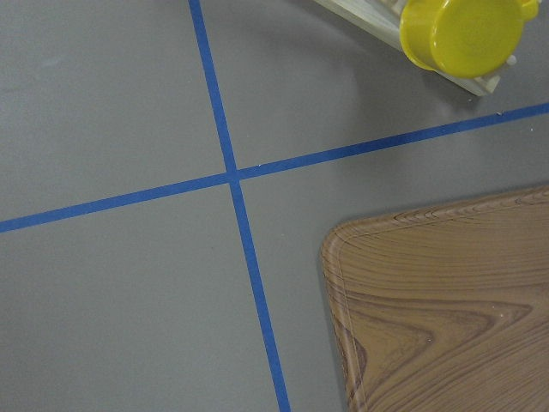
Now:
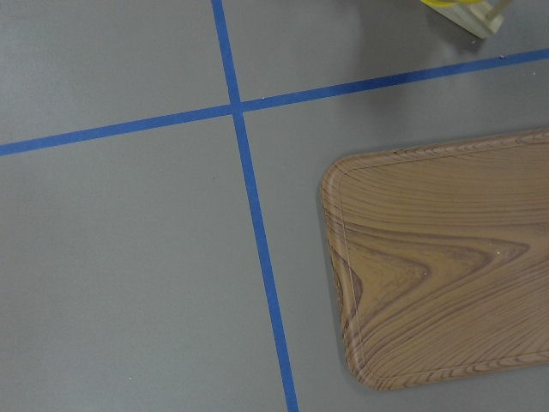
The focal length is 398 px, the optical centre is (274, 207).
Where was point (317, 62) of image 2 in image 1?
[313, 126]
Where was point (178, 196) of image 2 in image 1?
[177, 269]
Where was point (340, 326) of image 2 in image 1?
[345, 395]
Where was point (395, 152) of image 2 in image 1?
[395, 217]
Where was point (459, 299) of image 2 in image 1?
[464, 364]
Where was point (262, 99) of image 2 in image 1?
[259, 166]
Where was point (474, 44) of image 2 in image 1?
[471, 101]
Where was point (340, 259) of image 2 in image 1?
[344, 329]
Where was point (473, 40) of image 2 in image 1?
[470, 98]
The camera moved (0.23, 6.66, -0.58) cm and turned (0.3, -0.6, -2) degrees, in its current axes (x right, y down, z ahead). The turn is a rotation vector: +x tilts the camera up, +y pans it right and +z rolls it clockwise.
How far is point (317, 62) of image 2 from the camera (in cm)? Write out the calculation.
Same point in image 1: (313, 126)
Lens distortion: small
With the camera's turn undone = (313, 126) rotated by (-0.3, 0.6, 2) degrees = (320, 130)
Parallax in y = 130 - 62 = 68 px
Pixels from centre = 130 - 207 = -77 px
Depth = (focal length × move down - pixels from centre × move ahead) / parallax = (398 × 6.66 - (-77) × (-0.58)) / 68 = (2650.68 - 44.66) / 68 = 2606.02 / 68 = 38.3 cm
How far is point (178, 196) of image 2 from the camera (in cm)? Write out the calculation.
Same point in image 1: (177, 269)
Lens distortion: small
With the camera's turn undone = (177, 269) rotated by (-0.3, 0.6, 2) degrees = (179, 268)
Parallax in y = 268 - 196 = 72 px
Pixels from centre = 268 - 207 = 61 px
Depth = (focal length × move down - pixels from centre × move ahead) / parallax = (398 × 6.66 - 61 × (-0.58)) / 72 = (2650.68 - (-35.38)) / 72 = 2686.06 / 72 = 37.3 cm
